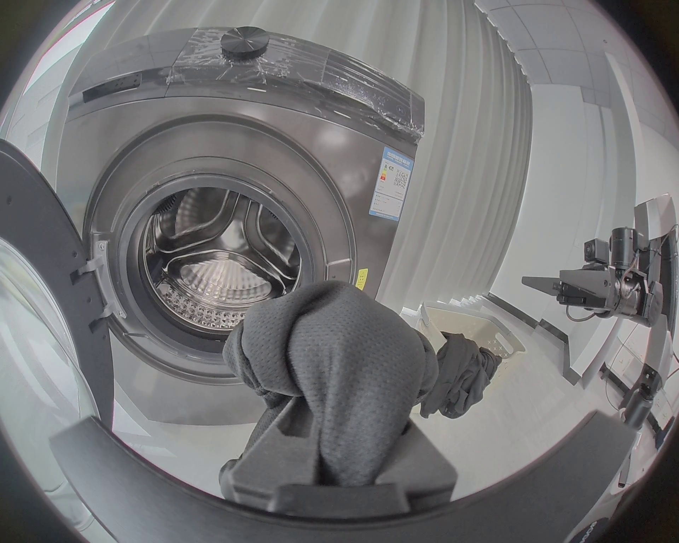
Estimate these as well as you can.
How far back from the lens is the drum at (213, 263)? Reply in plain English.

The drum at (213, 263) is at a depth of 0.486 metres.

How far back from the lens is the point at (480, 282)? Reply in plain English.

The point at (480, 282) is at a depth of 1.615 metres.

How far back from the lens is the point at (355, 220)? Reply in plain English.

The point at (355, 220) is at a depth of 0.276 metres.

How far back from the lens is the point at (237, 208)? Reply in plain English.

The point at (237, 208) is at a depth of 0.441 metres.

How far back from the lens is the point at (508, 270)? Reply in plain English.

The point at (508, 270) is at a depth of 1.654 metres.

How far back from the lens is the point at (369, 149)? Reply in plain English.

The point at (369, 149) is at a depth of 0.234 metres.

